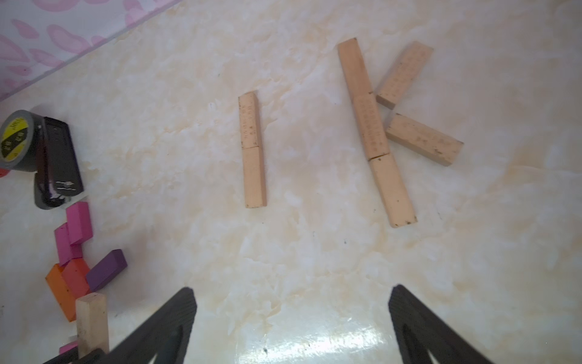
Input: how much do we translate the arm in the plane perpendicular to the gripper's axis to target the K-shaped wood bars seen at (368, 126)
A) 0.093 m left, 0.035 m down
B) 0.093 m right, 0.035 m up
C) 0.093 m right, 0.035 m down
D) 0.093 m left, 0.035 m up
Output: B) 0.093 m right, 0.035 m up
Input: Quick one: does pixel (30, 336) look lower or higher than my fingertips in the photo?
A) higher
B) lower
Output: B) lower
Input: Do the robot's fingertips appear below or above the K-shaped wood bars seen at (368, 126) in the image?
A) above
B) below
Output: B) below
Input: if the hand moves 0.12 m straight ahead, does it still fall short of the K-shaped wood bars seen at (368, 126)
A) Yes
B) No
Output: A) Yes
